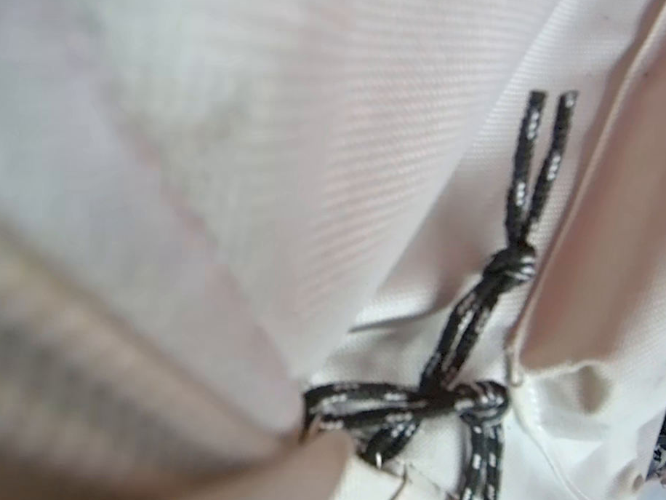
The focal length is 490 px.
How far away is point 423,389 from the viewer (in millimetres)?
126

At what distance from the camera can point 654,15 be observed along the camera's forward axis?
0.493ft

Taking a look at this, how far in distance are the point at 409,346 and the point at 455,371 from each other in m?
0.01

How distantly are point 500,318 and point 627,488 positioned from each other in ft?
0.34

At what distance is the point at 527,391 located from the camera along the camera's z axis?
0.506ft

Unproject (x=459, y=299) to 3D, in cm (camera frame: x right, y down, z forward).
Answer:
(3.2, 1.2, 13.6)

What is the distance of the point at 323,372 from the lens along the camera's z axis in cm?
11.2

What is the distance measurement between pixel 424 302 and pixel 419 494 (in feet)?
0.16

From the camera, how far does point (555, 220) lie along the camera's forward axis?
0.497 ft

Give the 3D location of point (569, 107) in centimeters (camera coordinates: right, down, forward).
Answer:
(5.7, -3.3, 13.1)

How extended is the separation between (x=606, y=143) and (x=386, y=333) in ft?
0.28

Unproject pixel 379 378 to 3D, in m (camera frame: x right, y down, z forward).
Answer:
(0.010, 0.029, 0.122)

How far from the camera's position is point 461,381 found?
0.14 m

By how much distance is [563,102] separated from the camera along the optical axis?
5.07 inches

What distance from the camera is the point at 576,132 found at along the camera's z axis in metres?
0.14

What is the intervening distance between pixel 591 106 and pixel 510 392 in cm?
7.8

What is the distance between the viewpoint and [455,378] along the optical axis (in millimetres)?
135
